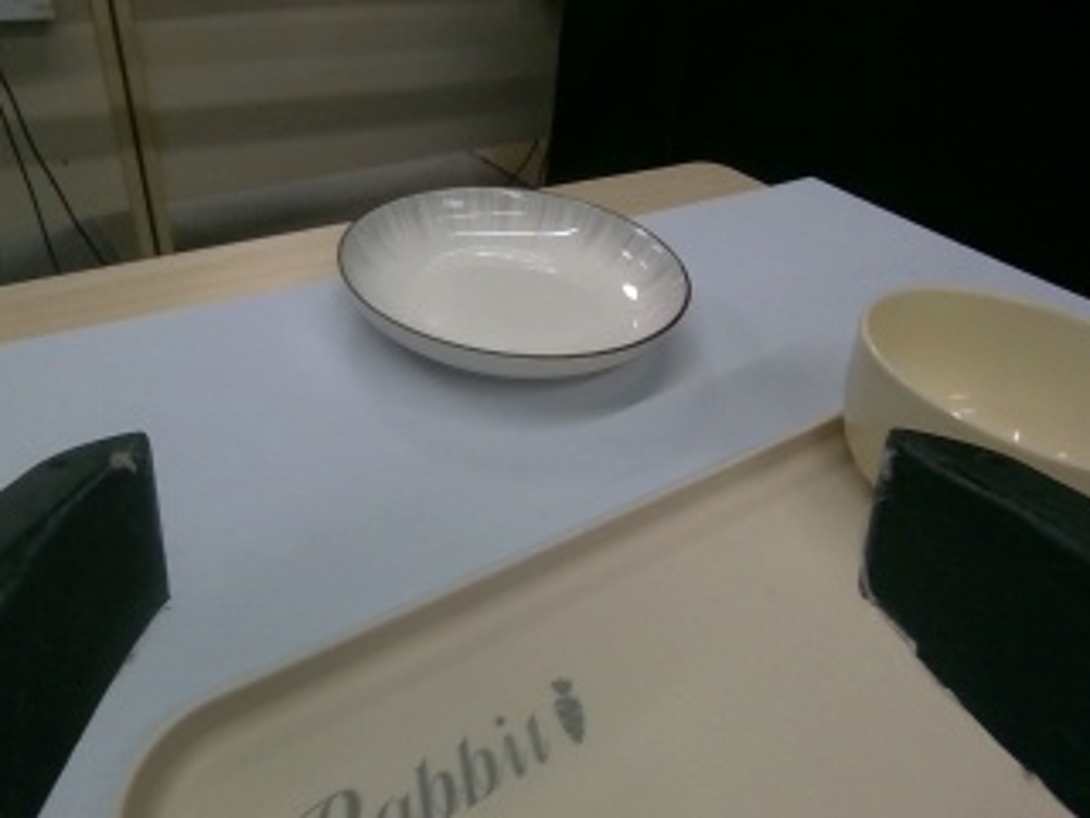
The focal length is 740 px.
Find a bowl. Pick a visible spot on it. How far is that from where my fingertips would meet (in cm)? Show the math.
Where the fingertips would meet: at (502, 458), depth ≈ 11.4 cm
Bowl: at (516, 281), depth ≈ 41.9 cm
Ahead = object depth - fingertip depth = 41.9 - 11.4 = 30.5 cm
Right of the fingertips ≈ 3.3 cm
Down from the fingertips ≈ -8.0 cm
Distance = √(ahead² + right² + down²) = √(30.5² + 3.3² + (-8.0)²) = 31.7 cm
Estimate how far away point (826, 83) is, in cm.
89.2
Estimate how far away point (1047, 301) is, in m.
0.446
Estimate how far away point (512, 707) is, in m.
0.220
